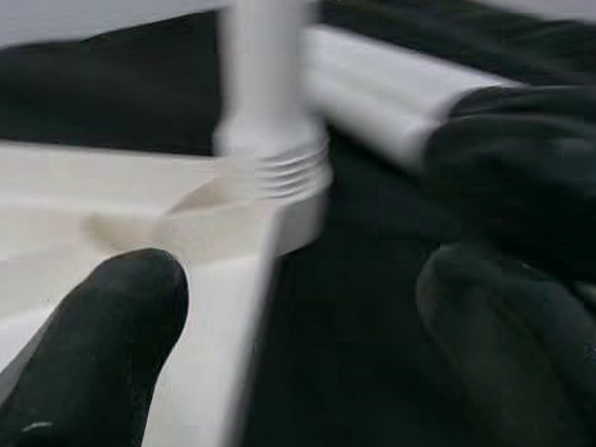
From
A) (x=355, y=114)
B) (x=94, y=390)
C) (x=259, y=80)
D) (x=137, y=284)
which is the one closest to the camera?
(x=94, y=390)

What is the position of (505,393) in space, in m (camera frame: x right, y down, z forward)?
(0.029, 0.024, 0.075)

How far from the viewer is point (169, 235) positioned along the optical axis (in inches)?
9.28

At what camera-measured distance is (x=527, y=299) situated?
73 millimetres

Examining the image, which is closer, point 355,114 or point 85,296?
point 85,296

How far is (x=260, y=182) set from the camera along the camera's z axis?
0.806 feet

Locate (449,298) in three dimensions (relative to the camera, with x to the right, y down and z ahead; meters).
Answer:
(0.025, 0.013, 0.090)

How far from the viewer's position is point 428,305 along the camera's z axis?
0.322ft

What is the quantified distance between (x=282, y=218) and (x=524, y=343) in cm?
18.4

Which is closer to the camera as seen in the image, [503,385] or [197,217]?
[503,385]

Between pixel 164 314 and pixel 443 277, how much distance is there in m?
0.047

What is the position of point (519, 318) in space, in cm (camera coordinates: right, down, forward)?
(2.9, 1.3, 7.2)

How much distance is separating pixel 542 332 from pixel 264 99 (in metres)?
0.183

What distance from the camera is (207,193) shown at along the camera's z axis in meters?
0.263

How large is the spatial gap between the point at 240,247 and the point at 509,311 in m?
0.178

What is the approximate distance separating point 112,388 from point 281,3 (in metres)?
0.184

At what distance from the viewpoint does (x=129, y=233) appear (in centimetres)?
24.2

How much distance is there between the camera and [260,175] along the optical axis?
24.5 centimetres

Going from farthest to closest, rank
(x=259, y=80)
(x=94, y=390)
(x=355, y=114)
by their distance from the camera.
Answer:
1. (x=355, y=114)
2. (x=259, y=80)
3. (x=94, y=390)

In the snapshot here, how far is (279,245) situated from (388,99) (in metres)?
0.120

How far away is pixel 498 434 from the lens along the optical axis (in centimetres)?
7.7

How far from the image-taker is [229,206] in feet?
0.800

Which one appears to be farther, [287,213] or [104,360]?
[287,213]
